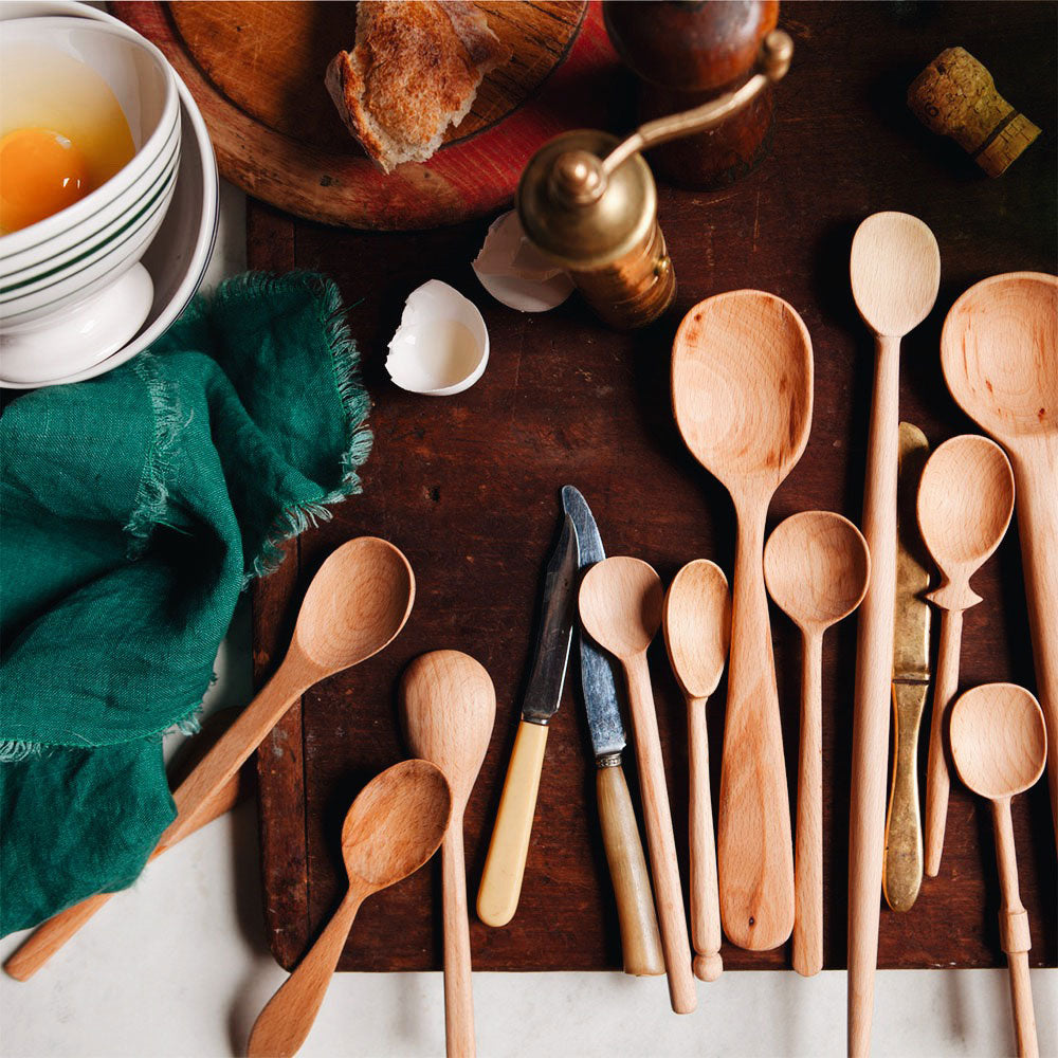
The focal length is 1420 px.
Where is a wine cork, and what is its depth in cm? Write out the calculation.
Position in the image: (970, 110)
Edge pixels: (926, 68), (1017, 156)
Size in pixels = sqrt((1017 - 926)^2 + (156 - 68)^2) = 127 px
True size ≈ 5.0 cm
Distance = focal length * true size / size in pixels = 1420 * 5.0 / 127 = 55.9 cm
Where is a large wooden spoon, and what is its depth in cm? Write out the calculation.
Position in the image: (751, 459)
Edge pixels: (741, 290), (756, 946)
Size in pixels = sqrt((756 - 741)^2 + (946 - 290)^2) = 656 px
True size ≈ 26.6 cm
Distance = focal length * true size / size in pixels = 1420 * 26.6 / 656 = 57.6 cm
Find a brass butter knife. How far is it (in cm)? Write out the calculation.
Position in the image: (908, 685)
Edge pixels: (904, 909), (912, 426)
Size in pixels = sqrt((912 - 904)^2 + (909 - 426)^2) = 483 px
True size ≈ 19.4 cm
Distance = focal length * true size / size in pixels = 1420 * 19.4 / 483 = 57.0 cm
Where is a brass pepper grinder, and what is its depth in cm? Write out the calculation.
Position in the image: (621, 201)
Edge pixels: (566, 269), (773, 30)
Size in pixels = sqrt((773 - 566)^2 + (269 - 30)^2) = 316 px
True size ≈ 10.6 cm
Distance = focal length * true size / size in pixels = 1420 * 10.6 / 316 = 47.6 cm
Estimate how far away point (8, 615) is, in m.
0.60
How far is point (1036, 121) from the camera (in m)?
0.58
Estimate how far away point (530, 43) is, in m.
0.58
